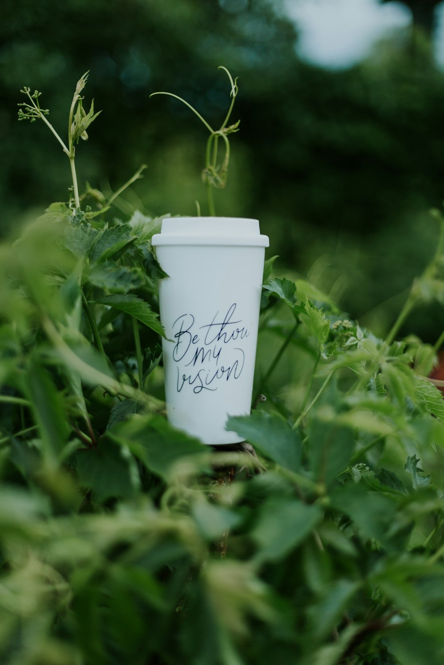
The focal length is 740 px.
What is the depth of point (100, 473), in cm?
46.8
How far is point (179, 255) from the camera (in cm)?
57.3
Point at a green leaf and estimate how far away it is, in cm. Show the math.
Pixel: (46, 409)
Opposite edges: (33, 359), (57, 457)
Size in the image = √((57 − 33)² + (457 − 359)²) = 101 px
Physical size ≈ 6.0 cm
Distance from the camera = focal length × physical size / size in the image = 740 × 6.0 / 101 = 44.0 cm
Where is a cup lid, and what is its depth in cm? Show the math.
Pixel: (210, 231)
Opposite edges: (155, 234), (267, 236)
Size in the image = √((267 − 155)² + (236 − 234)²) = 112 px
Physical size ≈ 8.7 cm
Distance from the camera = focal length × physical size / size in the image = 740 × 8.7 / 112 = 57.5 cm
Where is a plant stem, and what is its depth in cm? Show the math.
Pixel: (73, 149)
Opposite edges: (76, 90), (76, 207)
Size in the image = 207 − 90 = 117 px
Physical size ≈ 9.6 cm
Distance from the camera = focal length × physical size / size in the image = 740 × 9.6 / 117 = 60.7 cm
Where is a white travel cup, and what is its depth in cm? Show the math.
Pixel: (210, 320)
Opposite edges: (208, 442), (212, 217)
Size in the image = √((212 − 208)² + (442 − 217)²) = 225 px
Physical size ≈ 17.8 cm
Distance from the camera = focal length × physical size / size in the image = 740 × 17.8 / 225 = 58.5 cm
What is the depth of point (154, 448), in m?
0.466
